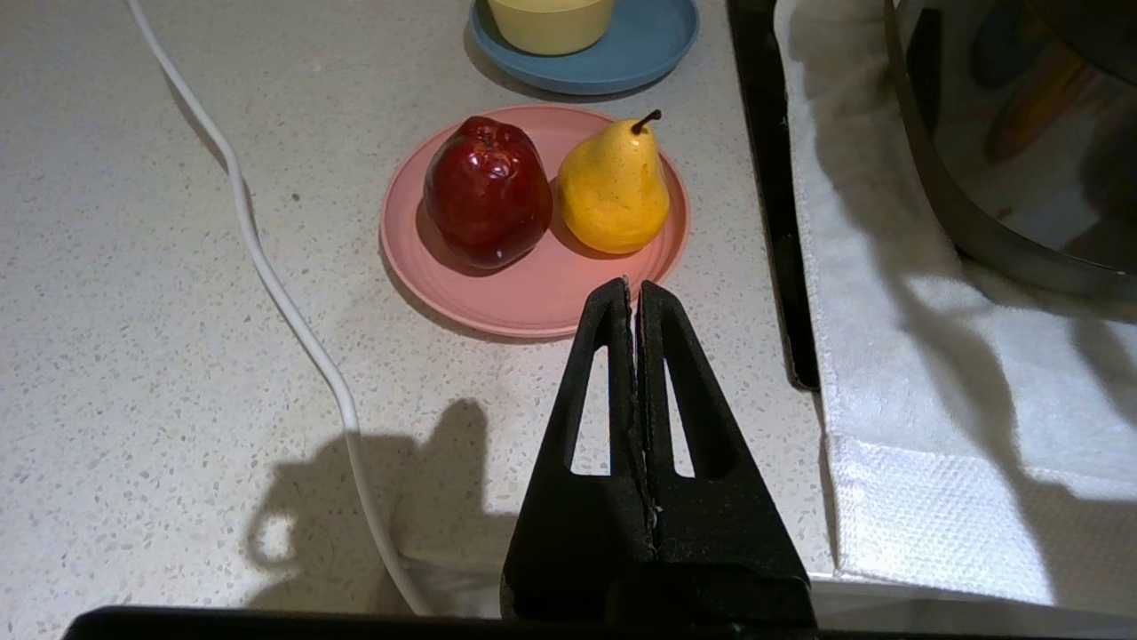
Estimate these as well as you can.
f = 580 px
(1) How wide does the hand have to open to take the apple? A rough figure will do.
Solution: Around 7 cm, I'd say.
